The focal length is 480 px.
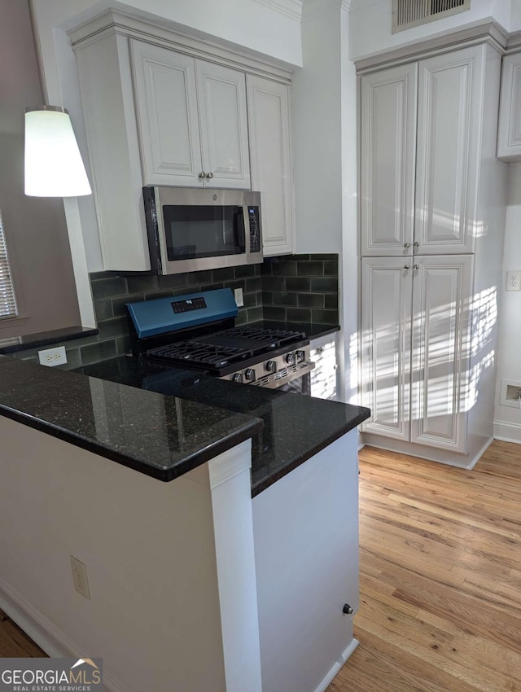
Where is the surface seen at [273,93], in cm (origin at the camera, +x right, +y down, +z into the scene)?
(8, -146, 279)

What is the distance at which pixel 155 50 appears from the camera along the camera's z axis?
7.00ft

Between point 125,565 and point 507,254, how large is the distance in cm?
289

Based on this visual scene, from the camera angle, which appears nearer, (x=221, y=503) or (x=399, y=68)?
(x=221, y=503)

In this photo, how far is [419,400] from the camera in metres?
3.01

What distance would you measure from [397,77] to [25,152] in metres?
2.02

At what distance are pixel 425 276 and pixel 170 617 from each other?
7.52ft

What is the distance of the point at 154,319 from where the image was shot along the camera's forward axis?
256 cm

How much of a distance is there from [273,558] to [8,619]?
1.28m

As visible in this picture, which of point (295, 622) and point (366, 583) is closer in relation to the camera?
point (295, 622)

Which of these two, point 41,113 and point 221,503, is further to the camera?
point 41,113

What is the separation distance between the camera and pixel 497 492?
274 centimetres

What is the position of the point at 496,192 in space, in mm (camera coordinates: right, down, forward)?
(1392, -903, 2838)

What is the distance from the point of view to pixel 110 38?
6.57ft

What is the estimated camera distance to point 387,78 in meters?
2.73

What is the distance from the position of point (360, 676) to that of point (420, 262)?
6.89 feet

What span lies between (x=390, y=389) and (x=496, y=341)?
0.79 meters

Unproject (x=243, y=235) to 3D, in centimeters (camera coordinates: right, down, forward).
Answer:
(-9, -60, 262)

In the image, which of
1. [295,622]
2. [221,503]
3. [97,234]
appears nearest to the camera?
[221,503]

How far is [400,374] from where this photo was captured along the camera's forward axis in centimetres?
305

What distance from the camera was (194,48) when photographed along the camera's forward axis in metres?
2.28

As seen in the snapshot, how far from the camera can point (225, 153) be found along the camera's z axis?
2.52 meters

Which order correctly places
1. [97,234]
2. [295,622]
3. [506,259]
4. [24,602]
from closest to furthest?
[295,622] < [24,602] < [97,234] < [506,259]
